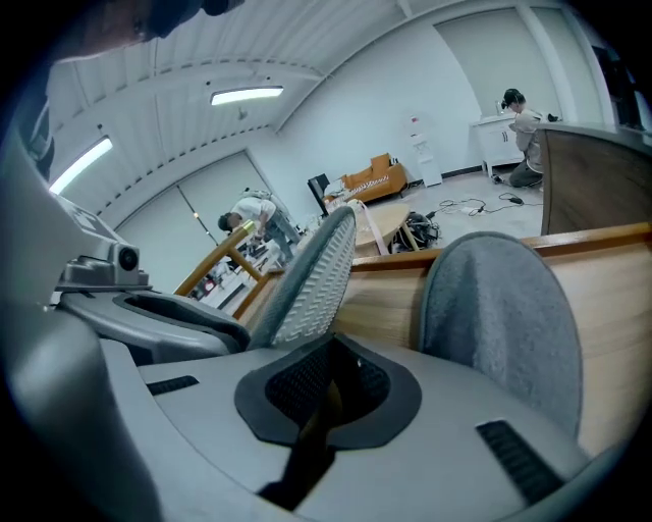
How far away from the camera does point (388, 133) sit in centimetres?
211.1

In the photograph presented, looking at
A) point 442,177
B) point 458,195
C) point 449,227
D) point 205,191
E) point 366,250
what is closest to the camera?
point 366,250

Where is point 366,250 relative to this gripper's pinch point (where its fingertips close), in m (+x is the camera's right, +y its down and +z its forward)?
(0.174, -0.109, 0.681)

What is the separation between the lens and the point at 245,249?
3035 mm

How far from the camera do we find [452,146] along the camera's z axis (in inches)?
66.68

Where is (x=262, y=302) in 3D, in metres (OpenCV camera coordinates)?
(-0.146, 0.084, 0.293)

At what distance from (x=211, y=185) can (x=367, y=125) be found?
326.1 centimetres

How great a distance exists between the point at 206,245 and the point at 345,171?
331.8cm

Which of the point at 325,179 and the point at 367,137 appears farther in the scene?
the point at 325,179

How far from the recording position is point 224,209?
2778 mm

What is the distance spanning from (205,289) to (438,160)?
16.136ft

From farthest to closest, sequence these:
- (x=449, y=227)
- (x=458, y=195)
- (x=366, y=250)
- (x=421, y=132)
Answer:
(x=421, y=132) > (x=458, y=195) > (x=449, y=227) > (x=366, y=250)

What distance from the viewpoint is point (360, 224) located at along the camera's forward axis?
34.27 inches

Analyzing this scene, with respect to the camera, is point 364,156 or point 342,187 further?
point 342,187

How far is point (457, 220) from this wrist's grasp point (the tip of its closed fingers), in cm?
159.1

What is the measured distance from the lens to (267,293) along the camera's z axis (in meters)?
0.310

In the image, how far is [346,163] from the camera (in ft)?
9.597

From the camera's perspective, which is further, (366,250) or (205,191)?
(205,191)

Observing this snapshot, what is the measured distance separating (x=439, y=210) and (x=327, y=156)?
2.692 m

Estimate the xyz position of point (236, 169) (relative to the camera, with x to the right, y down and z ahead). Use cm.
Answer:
(-216.5, -203.8, 281.7)

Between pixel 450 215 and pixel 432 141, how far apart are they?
1611 millimetres

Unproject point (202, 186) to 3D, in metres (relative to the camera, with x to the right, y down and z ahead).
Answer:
(-2.695, -1.536, 2.407)

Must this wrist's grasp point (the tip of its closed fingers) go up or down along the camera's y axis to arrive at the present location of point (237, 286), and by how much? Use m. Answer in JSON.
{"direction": "down", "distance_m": 0.451}

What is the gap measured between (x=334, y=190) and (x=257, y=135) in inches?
92.28

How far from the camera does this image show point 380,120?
2023mm

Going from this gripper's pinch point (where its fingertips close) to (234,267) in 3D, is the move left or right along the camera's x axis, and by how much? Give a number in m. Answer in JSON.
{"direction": "left", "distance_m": 2.001}

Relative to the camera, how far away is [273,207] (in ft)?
6.192
